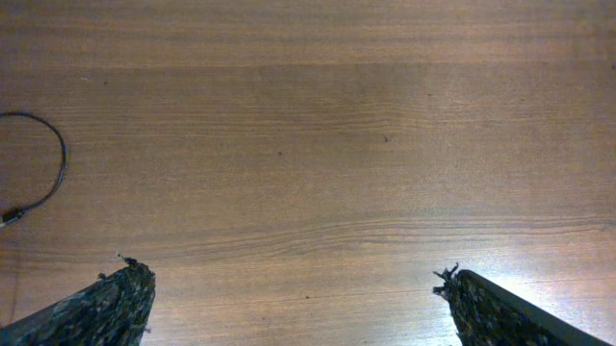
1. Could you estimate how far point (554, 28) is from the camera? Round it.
It's 0.51 meters away.
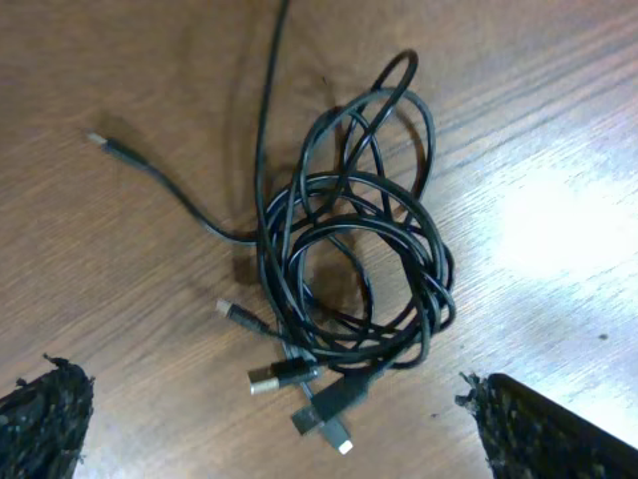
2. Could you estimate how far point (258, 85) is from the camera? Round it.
It's 0.21 meters away.
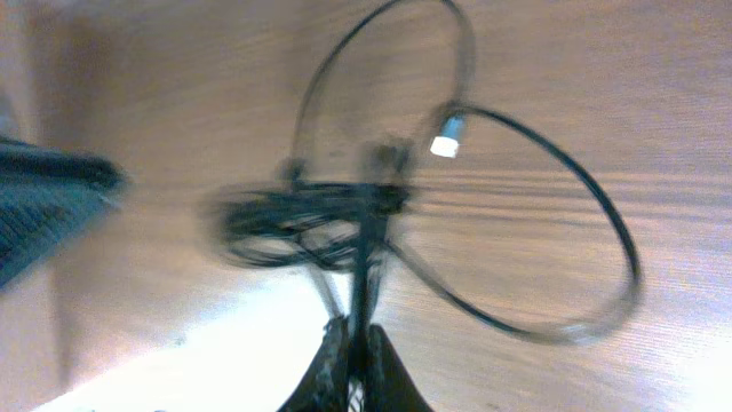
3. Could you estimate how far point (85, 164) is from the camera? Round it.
It's 0.17 meters away.
